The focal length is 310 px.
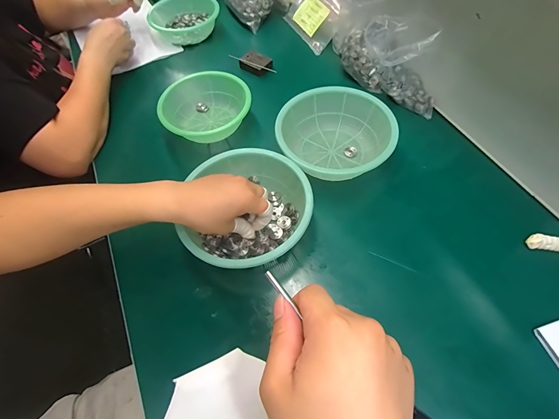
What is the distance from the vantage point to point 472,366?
0.361 metres

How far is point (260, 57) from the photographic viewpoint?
0.671 metres

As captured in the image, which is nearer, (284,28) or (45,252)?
(45,252)

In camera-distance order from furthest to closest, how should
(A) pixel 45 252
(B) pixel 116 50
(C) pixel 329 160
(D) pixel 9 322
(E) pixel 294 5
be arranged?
1. (E) pixel 294 5
2. (B) pixel 116 50
3. (C) pixel 329 160
4. (D) pixel 9 322
5. (A) pixel 45 252

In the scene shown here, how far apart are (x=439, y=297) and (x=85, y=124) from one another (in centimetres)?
62.3

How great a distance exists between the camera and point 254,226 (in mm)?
437

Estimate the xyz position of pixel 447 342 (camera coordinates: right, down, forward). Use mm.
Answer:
(204, 161, 372)

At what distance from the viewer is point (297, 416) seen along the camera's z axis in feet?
0.553

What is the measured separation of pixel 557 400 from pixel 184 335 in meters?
0.433

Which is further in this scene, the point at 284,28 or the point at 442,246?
the point at 284,28

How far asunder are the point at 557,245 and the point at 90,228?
1.943 feet

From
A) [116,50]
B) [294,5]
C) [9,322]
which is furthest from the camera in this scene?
[294,5]

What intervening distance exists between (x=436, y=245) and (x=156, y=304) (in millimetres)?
398

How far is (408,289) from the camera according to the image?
40.7cm

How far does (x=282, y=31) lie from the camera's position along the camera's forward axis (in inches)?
31.54

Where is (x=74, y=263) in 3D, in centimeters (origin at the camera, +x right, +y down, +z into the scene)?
(-27.7, 7.3, 41.4)

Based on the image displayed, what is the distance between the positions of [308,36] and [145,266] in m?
0.613

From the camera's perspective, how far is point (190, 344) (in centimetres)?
38.8

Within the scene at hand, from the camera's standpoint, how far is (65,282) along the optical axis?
16.40 inches

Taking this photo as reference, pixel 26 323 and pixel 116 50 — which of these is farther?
pixel 116 50

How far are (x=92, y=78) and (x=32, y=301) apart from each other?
1.334ft

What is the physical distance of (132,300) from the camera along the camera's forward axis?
1.375ft

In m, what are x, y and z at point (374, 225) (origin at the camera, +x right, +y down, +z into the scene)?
(0.142, 0.024, 0.459)
